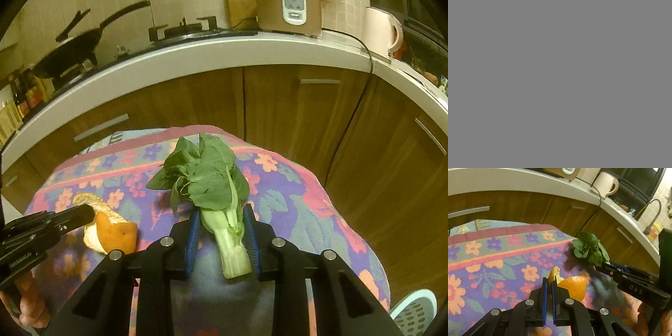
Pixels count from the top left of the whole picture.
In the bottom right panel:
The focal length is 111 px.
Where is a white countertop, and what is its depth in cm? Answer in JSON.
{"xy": [496, 180], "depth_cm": 17.0}
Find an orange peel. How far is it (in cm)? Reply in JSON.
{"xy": [574, 287], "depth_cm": 11.3}
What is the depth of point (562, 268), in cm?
19.2
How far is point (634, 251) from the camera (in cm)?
57.5
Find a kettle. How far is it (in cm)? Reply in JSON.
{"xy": [606, 184], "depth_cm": 69.3}
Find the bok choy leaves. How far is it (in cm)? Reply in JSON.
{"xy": [590, 249], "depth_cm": 18.8}
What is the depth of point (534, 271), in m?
0.166
